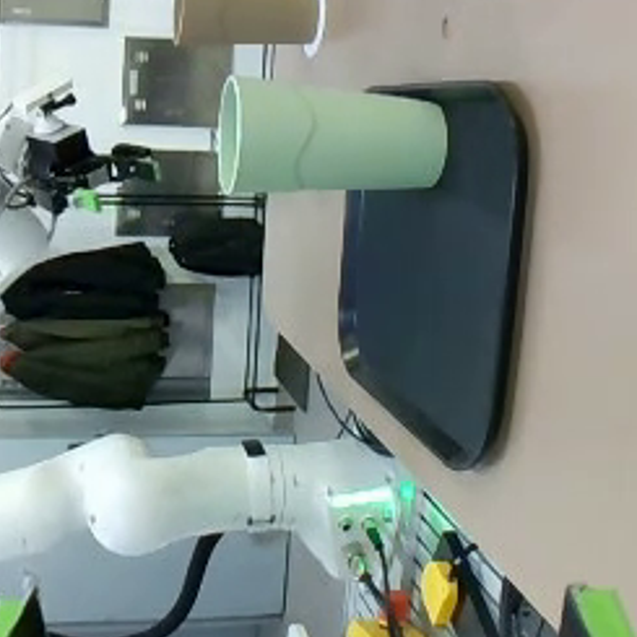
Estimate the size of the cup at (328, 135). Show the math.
True span ≈ 17.0 cm
Edge pixels: (219, 135), (445, 135)
Span in the image = 445 - 219 = 226 px
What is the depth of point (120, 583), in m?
4.609
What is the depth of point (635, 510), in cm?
45.0
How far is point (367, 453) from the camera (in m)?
1.177
